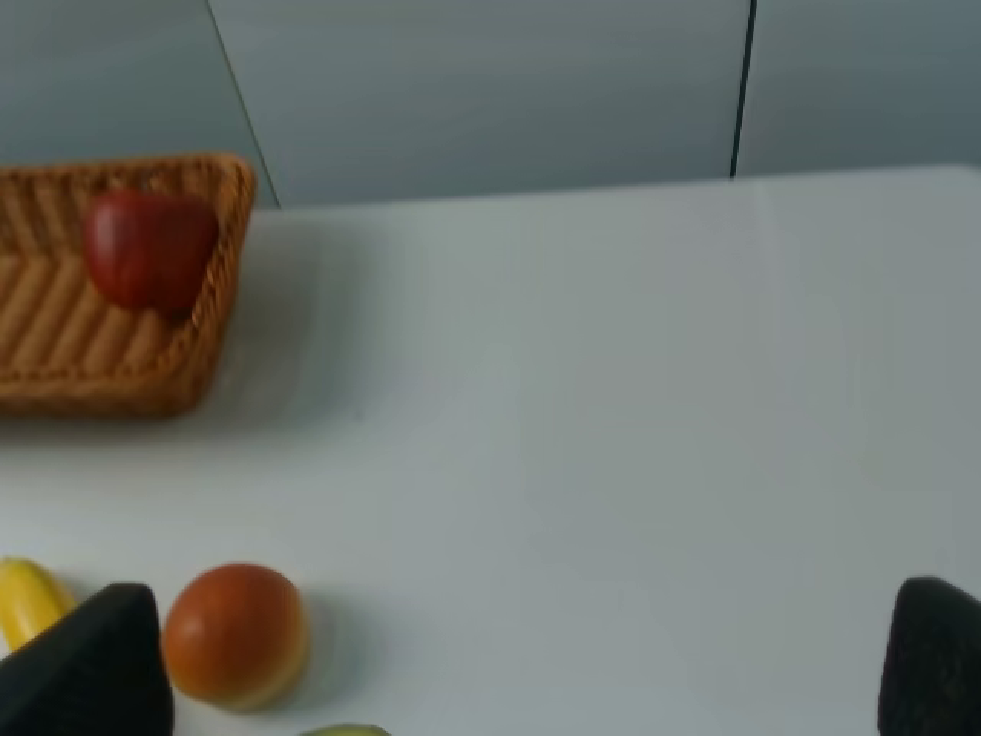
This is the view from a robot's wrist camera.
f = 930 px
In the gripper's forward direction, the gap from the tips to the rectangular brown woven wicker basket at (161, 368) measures 36.1 cm.
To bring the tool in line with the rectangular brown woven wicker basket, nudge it left.
